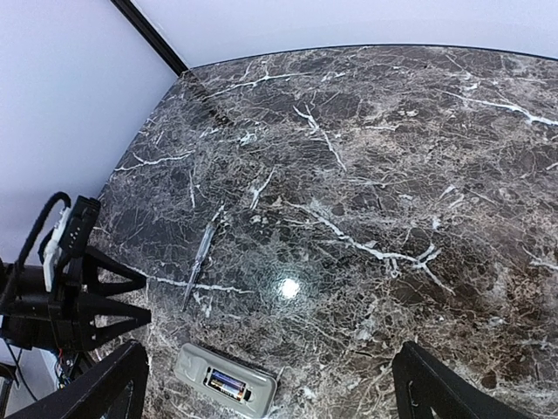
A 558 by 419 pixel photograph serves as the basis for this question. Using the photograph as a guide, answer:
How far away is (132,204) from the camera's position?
55.8 cm

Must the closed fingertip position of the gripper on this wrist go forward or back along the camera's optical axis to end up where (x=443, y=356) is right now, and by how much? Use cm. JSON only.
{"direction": "forward", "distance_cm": 12.7}

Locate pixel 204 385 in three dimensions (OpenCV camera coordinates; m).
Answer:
(-0.074, 0.193, 0.286)

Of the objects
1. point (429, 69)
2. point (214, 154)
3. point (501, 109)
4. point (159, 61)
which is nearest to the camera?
point (501, 109)

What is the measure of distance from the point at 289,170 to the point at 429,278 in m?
0.233

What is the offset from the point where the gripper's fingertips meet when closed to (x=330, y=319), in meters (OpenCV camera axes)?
(0.060, 0.060, 0.195)

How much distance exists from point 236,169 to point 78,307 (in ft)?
1.013

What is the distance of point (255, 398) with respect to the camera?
258 mm

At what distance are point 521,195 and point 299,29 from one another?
0.510 meters

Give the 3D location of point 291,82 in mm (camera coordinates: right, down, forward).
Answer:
(38, -232, 510)

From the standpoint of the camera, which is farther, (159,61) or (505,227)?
(159,61)

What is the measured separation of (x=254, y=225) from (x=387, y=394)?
0.259 metres

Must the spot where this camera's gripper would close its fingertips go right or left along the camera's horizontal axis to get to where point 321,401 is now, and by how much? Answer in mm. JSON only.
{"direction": "right", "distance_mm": 49}

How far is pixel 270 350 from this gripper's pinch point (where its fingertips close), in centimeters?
23.0

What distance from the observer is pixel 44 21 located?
475mm

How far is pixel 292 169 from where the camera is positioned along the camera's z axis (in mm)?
409

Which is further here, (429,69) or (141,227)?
(141,227)

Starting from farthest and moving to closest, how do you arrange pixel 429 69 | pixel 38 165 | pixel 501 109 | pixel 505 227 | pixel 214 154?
pixel 38 165
pixel 214 154
pixel 429 69
pixel 501 109
pixel 505 227

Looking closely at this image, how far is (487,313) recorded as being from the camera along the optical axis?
0.712ft

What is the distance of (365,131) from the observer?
38.3 centimetres

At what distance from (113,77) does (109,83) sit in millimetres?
22

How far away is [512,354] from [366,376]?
14.2 centimetres

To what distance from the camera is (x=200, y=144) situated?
54.4cm

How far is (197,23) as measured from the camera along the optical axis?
0.629 metres

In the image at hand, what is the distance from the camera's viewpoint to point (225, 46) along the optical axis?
0.671 metres

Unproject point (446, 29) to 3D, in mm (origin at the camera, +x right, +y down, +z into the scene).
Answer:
(299, -308, 384)

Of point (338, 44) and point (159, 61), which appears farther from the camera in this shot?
point (159, 61)
